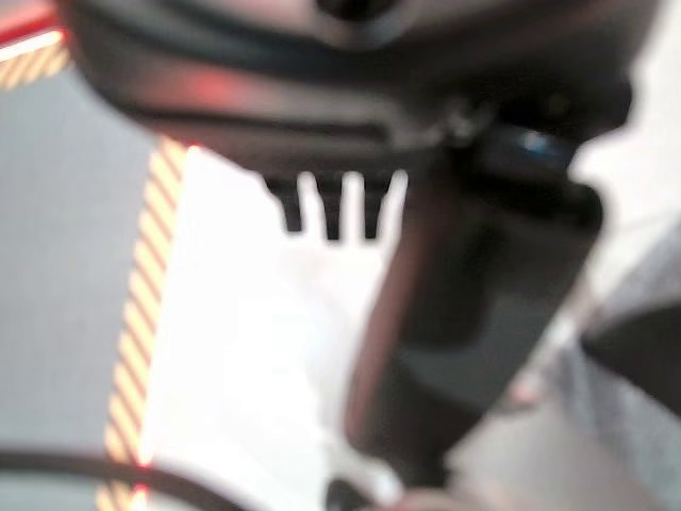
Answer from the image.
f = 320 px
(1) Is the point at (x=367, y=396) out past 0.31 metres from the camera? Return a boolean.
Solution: False
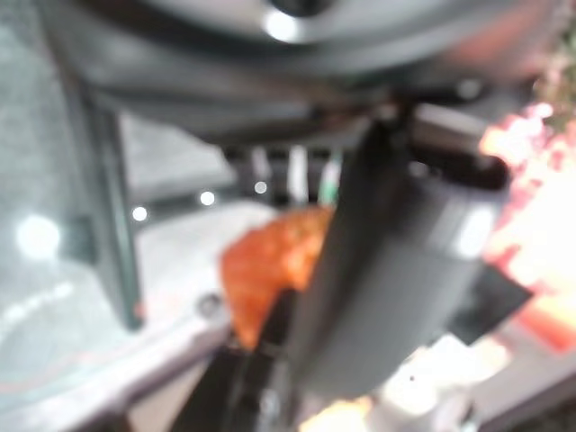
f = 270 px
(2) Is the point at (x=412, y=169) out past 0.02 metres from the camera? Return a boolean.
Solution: True
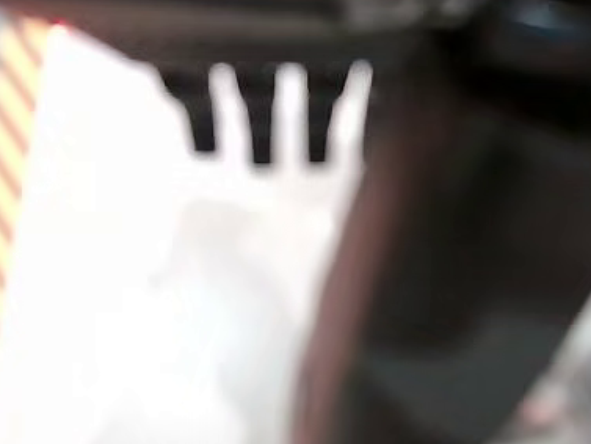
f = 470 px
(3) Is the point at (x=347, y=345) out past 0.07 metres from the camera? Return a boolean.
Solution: True
